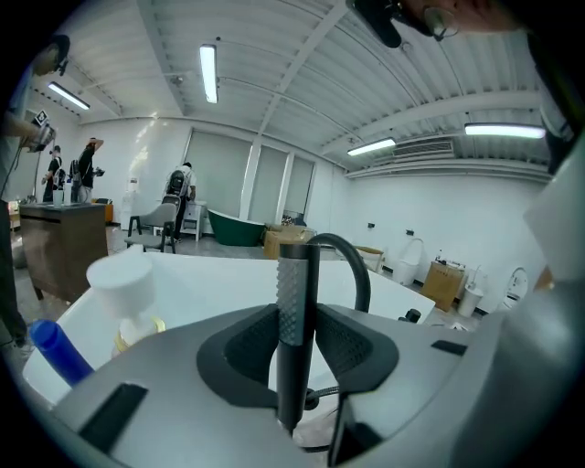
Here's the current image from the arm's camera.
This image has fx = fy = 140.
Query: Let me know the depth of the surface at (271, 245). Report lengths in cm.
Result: 238.6 cm
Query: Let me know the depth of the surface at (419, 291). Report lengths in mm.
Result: 2052 mm
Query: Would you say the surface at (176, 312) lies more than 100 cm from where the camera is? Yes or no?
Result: no
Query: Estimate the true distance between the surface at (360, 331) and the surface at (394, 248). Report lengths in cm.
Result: 376.5 cm
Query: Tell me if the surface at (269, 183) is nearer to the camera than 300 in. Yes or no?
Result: yes
